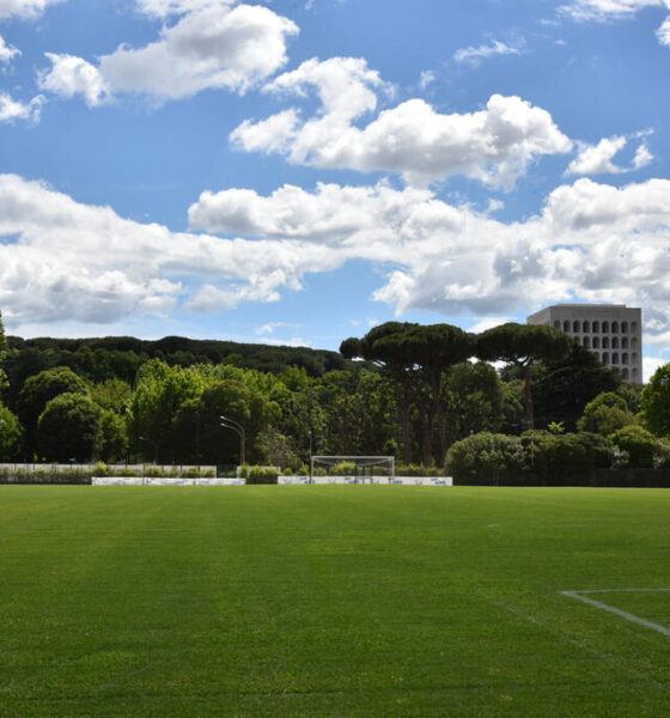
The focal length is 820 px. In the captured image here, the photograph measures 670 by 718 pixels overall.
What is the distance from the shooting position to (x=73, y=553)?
13.3 metres

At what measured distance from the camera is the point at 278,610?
832 cm

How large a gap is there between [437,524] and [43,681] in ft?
48.0

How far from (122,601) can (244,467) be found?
61.5 meters

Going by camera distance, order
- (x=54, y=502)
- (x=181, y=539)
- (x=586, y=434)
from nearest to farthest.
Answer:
1. (x=181, y=539)
2. (x=54, y=502)
3. (x=586, y=434)

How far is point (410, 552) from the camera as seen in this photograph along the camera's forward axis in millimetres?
13602

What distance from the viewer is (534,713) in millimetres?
5164

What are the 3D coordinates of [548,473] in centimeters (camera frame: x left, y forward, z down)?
(-1769, 6756, 947)

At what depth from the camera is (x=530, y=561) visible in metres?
12.4

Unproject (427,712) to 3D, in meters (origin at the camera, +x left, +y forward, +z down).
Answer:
(-0.59, 5.17, 2.24)

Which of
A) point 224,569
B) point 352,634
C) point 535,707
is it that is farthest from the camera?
point 224,569

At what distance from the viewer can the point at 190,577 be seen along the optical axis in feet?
34.9

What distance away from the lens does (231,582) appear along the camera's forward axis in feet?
33.6

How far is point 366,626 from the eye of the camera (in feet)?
25.0

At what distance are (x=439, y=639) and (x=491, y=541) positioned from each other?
8683mm

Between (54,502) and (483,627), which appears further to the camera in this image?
(54,502)

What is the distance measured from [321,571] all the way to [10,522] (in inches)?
465

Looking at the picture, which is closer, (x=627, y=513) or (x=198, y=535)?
(x=198, y=535)

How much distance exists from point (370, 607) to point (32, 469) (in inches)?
2600

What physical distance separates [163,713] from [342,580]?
5405 mm

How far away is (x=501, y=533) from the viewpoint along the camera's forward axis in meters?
17.2

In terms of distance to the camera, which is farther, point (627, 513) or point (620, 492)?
point (620, 492)

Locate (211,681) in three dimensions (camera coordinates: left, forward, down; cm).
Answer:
(88, 581, 230)
